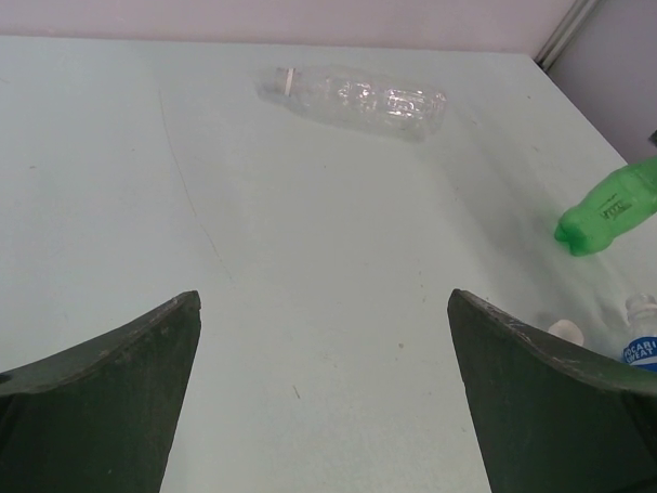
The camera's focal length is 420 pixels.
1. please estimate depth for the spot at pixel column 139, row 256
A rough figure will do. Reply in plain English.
Approximately 0.36 metres.
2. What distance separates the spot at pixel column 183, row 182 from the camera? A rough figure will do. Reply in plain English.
Roughly 0.42 metres from the viewpoint.
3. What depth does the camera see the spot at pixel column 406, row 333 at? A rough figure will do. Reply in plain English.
0.38 metres from the camera.
